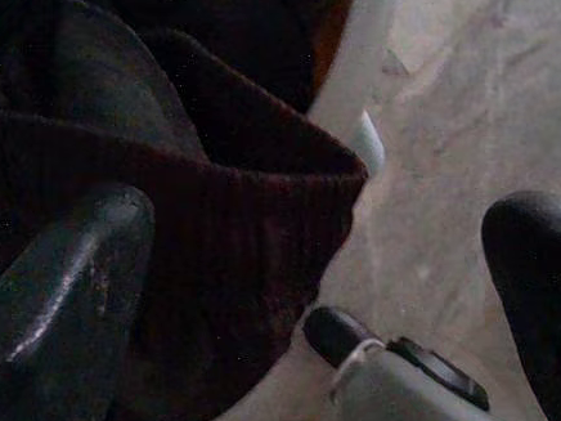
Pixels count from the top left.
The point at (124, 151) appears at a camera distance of 12.0 centimeters.
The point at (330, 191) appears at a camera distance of 13.2 centimeters.
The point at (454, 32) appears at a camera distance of 74.1 centimeters.
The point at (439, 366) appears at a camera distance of 37.8 centimeters.
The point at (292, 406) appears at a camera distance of 69.7 centimeters.
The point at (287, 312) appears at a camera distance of 14.8 centimeters.
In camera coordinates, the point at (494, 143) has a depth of 71.4 centimeters.
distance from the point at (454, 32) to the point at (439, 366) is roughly 53.7 centimeters
